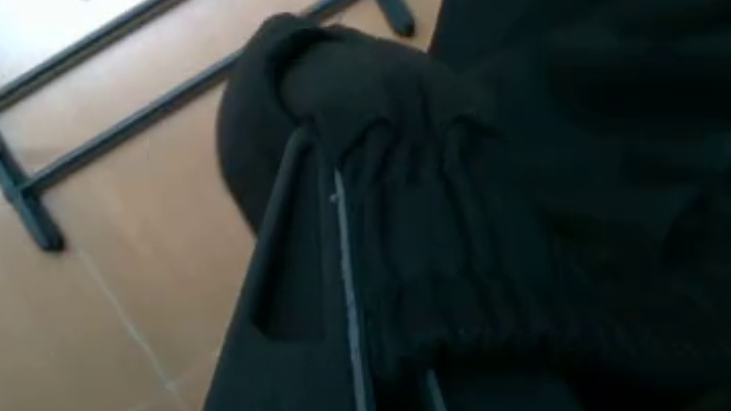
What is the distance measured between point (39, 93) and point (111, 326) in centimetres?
44.4

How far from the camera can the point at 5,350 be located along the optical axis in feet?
3.828

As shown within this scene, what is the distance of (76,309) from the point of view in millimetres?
1179

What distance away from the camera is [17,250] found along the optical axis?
1.163 meters

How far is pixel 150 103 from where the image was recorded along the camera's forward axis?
1175 mm

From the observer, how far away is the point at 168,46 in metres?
1.181

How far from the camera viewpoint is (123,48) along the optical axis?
46.09 inches

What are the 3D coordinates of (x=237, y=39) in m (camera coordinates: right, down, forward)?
(-0.234, -0.303, 1.189)

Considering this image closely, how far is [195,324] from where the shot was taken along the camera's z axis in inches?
47.41

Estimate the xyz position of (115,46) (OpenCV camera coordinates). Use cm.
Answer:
(-45.7, -29.1, 116.9)

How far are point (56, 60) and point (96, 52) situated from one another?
2.89 inches

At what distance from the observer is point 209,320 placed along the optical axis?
3.956 feet

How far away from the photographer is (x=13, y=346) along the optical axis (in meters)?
1.168

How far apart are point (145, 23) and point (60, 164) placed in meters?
0.299

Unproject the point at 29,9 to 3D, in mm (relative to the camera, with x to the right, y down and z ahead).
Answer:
(-614, -358, 1149)
